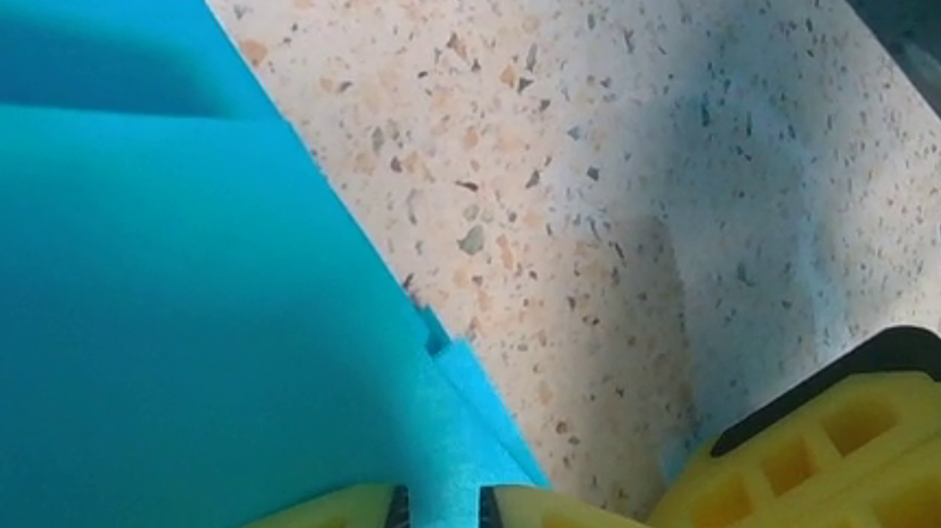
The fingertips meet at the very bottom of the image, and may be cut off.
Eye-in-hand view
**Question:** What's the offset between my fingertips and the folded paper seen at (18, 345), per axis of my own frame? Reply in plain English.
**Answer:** About 0.035 meters to the left, 0.031 meters up and 0.011 meters back.

